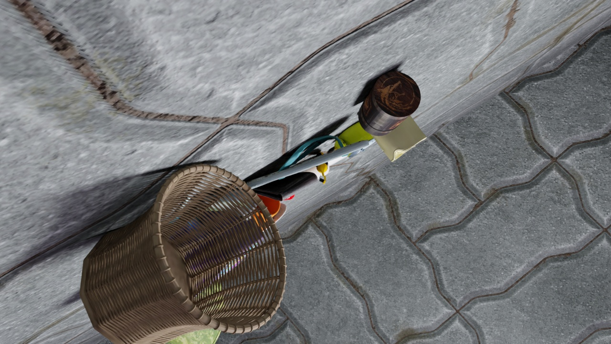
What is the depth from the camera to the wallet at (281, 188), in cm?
92.2
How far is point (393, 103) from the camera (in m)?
0.728
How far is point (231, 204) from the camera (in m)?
0.782
